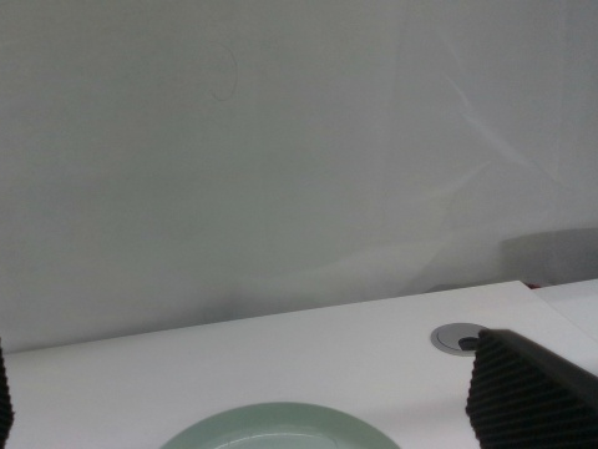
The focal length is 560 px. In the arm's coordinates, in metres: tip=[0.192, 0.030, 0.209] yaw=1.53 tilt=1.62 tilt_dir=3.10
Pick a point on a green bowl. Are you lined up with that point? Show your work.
Green bowl: at (283, 432)
Going straight down, the gripper lands: below the image
Gap right in the image: about 0.021 m
Gap up in the image: about 0.247 m
Image right, in the arm's axes = (cos(yaw), sin(yaw)) = (cos(1.53), sin(1.53)) = (0.041, 0.999)
Image up, in the arm's axes = (-sin(yaw), cos(yaw)) = (-0.999, 0.041)
Move = gap right * image right + gap up * image up = 0.021 * (0.041, 0.999) + 0.247 * (-0.999, 0.041) = (-0.246, 0.031) m
Goal = tip + move = (0.192, 0.030) + (-0.246, 0.031) = (-0.054, 0.061) m
Length of the move = sqrt((-0.246)^2 + 0.031^2) = 0.248 m
Lined up (within 0.02 m)? 0.248 >= 0.02, so no
